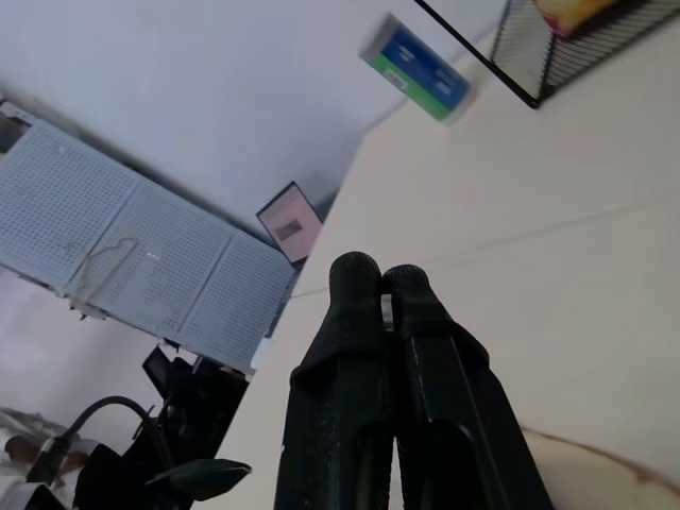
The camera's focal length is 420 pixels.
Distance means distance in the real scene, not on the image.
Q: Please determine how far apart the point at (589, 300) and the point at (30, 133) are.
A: 1620 millimeters.
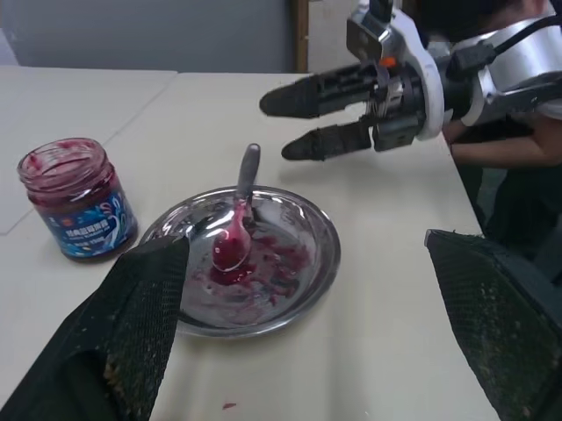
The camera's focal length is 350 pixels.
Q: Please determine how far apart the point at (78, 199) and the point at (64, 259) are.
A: 69 millimeters.
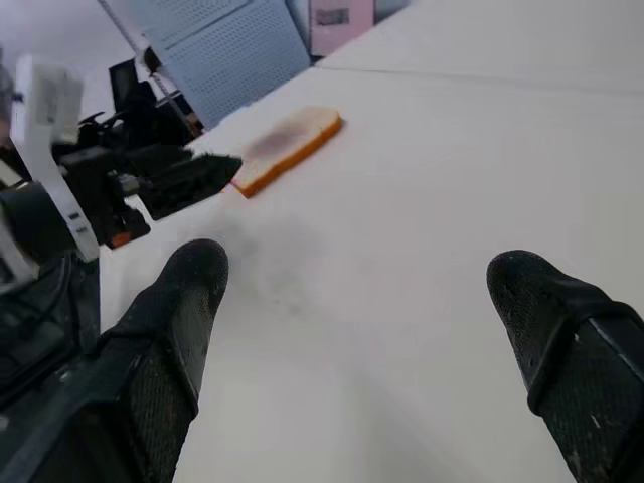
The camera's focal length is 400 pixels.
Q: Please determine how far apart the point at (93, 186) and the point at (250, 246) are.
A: 116 millimeters.
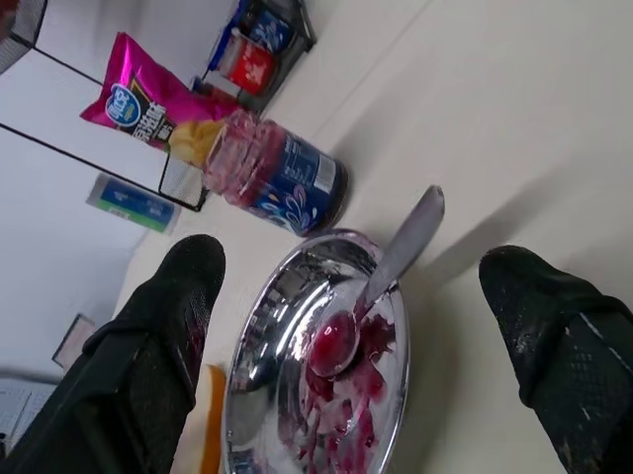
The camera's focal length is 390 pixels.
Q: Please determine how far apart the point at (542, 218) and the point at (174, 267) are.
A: 130 millimeters.
